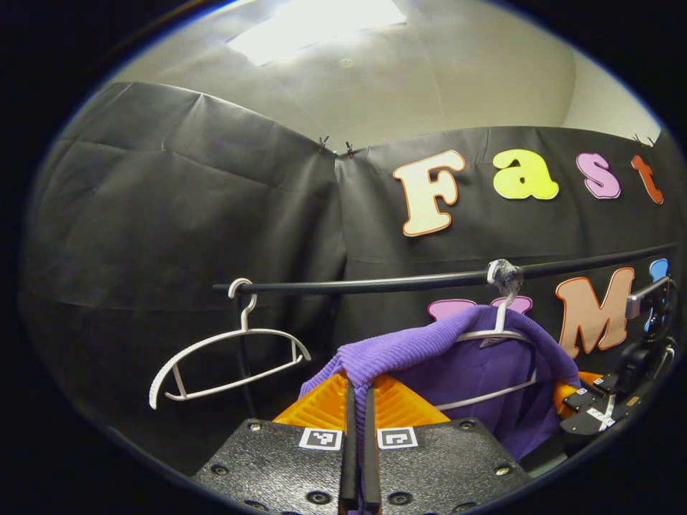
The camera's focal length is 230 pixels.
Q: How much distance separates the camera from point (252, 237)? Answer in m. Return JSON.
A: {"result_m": 0.53}
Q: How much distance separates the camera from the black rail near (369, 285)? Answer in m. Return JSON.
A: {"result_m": 0.25}
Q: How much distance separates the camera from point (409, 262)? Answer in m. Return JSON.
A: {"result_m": 0.66}
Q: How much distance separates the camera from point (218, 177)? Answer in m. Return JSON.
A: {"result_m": 0.47}
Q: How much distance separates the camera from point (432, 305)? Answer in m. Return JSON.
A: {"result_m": 0.61}
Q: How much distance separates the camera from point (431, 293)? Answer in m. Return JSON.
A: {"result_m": 0.62}
